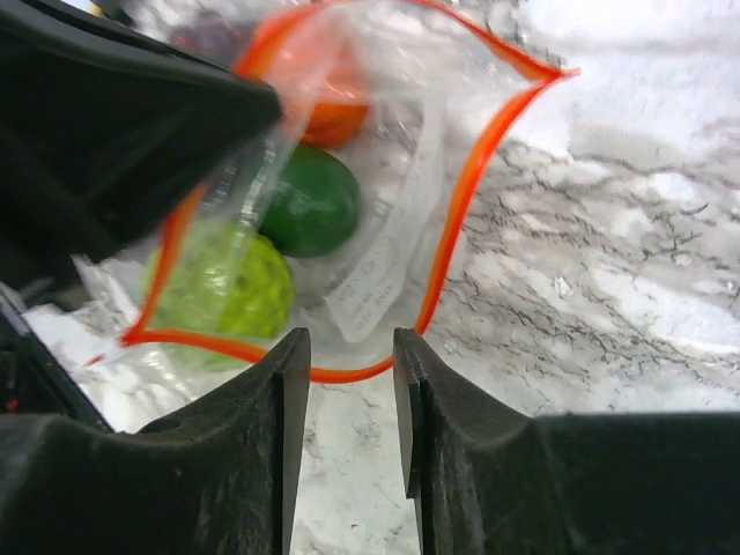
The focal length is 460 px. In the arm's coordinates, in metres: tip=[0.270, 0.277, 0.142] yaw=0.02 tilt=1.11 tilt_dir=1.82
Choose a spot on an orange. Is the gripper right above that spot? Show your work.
Orange: at (335, 121)
Spot straight below the gripper: (448, 345)
Error right in the image ≈ -0.052 m
Error up in the image ≈ 0.132 m
Image right, in the arm's axes = (cos(yaw), sin(yaw)) = (cos(0.02), sin(0.02)) = (1.000, 0.020)
Image up, in the arm's axes = (-sin(yaw), cos(yaw)) = (-0.020, 1.000)
Move = error right · image right + error up · image up = -0.052 · (1.000, 0.020) + 0.132 · (-0.020, 1.000) = (-0.055, 0.131) m
Goal = tip + move = (0.270, 0.277) + (-0.055, 0.131) = (0.215, 0.408) m
Distance to move = √((-0.055)² + 0.131²) = 0.142 m
Lined up (within 0.02 m)? 0.142 ≥ 0.02, so no
